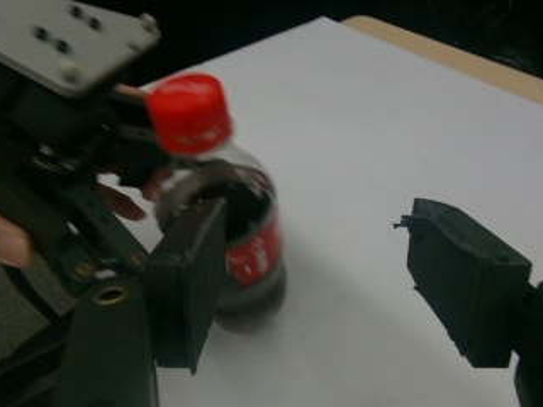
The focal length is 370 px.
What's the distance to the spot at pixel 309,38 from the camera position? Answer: about 578 mm
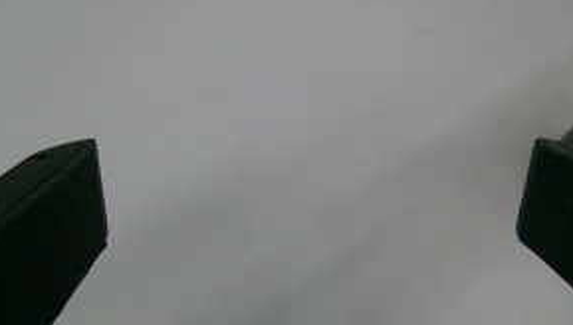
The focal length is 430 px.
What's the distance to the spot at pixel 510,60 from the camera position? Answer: about 254 mm
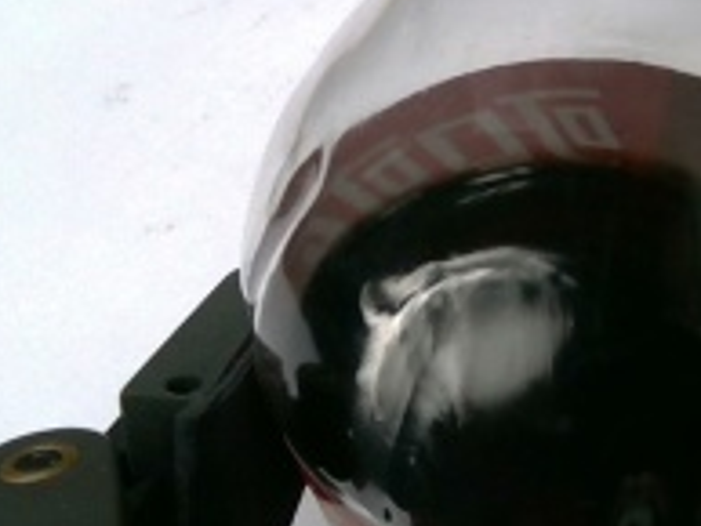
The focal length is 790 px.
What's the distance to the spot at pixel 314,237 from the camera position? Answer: about 78 mm
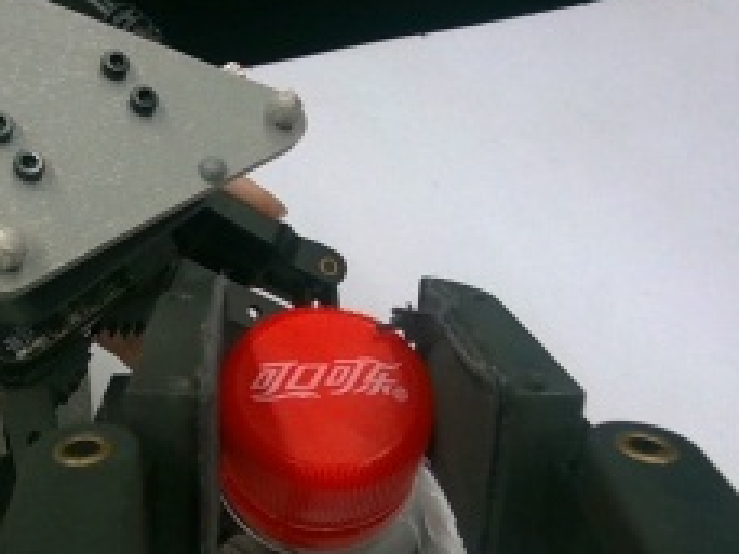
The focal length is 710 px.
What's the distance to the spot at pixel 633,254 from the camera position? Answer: about 379 mm
